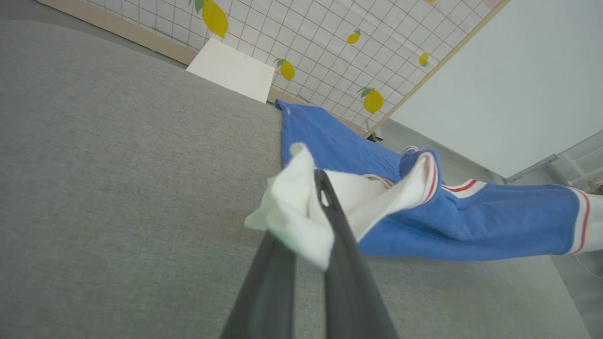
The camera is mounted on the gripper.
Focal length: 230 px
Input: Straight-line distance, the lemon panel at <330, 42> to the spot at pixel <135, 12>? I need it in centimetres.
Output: 59.9
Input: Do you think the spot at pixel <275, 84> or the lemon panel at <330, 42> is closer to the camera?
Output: lemon panel at <330, 42>
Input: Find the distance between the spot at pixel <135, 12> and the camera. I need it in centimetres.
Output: 65.3
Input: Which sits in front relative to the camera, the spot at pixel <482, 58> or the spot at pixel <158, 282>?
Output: spot at pixel <158, 282>
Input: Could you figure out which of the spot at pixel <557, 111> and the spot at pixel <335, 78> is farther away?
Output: spot at pixel <557, 111>
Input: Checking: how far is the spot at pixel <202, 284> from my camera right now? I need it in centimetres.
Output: 16.9
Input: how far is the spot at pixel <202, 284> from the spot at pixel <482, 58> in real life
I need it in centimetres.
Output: 120.1
